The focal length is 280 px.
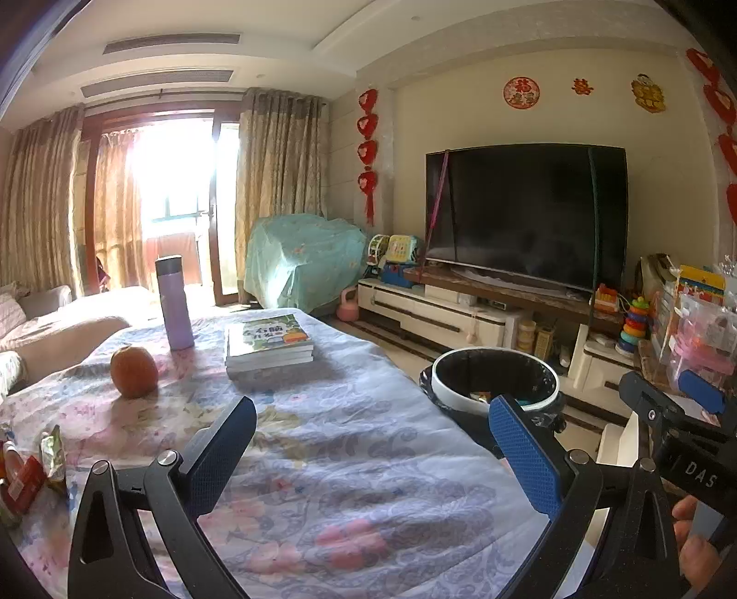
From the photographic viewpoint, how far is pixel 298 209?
255.4 centimetres

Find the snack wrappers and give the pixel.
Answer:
[35, 466]

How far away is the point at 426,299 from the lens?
1.563m

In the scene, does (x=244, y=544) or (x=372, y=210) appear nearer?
(x=244, y=544)

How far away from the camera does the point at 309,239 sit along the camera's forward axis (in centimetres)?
205.9

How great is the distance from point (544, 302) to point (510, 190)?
58.5cm

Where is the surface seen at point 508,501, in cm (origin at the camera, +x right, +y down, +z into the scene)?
(12.3, 16.7, 19.4)

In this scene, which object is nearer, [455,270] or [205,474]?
[205,474]

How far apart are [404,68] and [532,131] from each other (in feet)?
3.582

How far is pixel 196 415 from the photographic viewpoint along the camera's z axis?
0.987 ft

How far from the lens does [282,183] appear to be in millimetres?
2369

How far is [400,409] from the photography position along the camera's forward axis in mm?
343

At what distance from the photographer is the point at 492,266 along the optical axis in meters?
1.418

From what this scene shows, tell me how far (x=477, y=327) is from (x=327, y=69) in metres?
2.364

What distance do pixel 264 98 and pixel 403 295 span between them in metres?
2.208

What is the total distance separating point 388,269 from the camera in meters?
1.883

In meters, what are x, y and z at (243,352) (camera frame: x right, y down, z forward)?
(-0.205, 0.063, 0.431)

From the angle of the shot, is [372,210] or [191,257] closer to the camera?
[372,210]
